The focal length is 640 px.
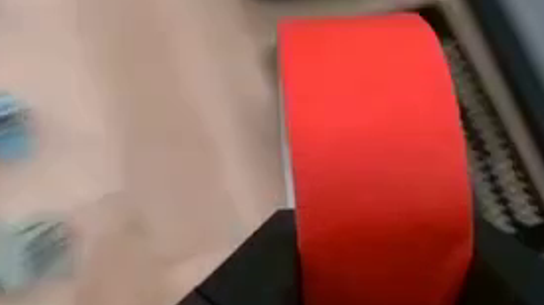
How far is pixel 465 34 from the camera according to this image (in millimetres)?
403

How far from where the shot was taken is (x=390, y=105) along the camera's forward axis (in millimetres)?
91

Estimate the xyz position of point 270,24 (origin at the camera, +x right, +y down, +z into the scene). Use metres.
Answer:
(-0.001, -0.078, 0.391)

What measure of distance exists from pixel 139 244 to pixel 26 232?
5.5cm

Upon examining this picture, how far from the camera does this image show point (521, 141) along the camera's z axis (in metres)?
0.388

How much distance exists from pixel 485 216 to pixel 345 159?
29.5 centimetres

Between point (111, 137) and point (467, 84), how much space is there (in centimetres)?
21.3

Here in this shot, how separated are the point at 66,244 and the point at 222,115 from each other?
0.107 meters

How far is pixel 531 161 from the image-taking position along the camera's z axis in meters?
0.387

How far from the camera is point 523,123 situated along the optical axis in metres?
0.391

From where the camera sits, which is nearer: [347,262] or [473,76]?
[347,262]

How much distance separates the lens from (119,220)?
0.343 metres

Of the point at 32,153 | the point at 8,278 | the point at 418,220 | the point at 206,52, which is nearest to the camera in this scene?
the point at 418,220

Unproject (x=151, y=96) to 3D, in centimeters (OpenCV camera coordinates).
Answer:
(-6.7, -3.2, 36.5)

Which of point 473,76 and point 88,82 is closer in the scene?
point 88,82

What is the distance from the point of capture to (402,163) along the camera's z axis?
8.8cm

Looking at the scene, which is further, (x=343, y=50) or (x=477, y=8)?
(x=477, y=8)

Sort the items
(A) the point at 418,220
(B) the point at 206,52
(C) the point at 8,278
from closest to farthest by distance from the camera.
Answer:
(A) the point at 418,220, (C) the point at 8,278, (B) the point at 206,52

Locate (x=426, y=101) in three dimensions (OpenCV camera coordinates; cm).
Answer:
(2.2, -0.7, 9.2)

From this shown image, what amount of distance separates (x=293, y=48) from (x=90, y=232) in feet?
0.865

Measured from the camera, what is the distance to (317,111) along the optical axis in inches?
3.60

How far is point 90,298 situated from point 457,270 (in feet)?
0.895

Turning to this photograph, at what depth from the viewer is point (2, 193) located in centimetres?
33.6
